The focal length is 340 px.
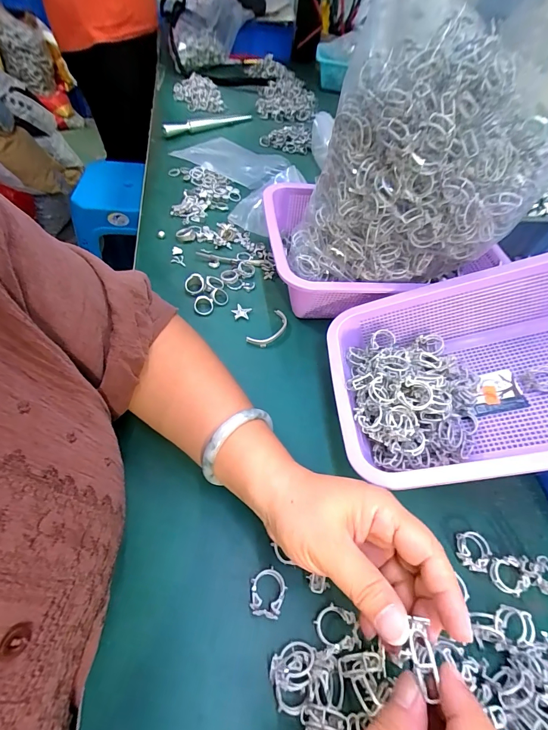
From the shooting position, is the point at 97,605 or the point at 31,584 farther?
the point at 97,605

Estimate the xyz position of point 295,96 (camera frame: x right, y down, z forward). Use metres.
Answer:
(0.053, -0.652, 0.836)

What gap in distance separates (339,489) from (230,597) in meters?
0.131

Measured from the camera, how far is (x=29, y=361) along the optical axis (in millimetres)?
188

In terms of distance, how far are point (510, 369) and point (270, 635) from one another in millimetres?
323

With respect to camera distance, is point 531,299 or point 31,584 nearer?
point 31,584

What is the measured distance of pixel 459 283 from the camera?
1.120ft

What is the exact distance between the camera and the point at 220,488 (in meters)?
0.301

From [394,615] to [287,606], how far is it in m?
0.112

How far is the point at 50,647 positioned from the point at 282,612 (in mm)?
150

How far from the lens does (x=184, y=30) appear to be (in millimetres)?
896

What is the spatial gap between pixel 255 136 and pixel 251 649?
831 millimetres

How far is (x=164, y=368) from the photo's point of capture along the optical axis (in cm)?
27.5

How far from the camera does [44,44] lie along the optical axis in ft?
5.924

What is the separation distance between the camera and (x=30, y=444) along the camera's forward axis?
0.176 m

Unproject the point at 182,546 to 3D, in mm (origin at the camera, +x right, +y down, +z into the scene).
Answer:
(-73, 146, 276)

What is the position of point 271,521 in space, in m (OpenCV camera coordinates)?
(-0.001, 0.099, 0.218)

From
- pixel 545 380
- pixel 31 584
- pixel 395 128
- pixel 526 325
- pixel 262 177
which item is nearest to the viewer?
pixel 31 584

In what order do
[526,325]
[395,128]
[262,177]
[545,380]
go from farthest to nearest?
[262,177] > [526,325] > [545,380] > [395,128]

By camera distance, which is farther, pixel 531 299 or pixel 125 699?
pixel 531 299

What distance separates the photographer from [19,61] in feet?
5.800

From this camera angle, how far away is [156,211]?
53.4 cm

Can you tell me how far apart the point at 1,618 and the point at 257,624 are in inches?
6.44
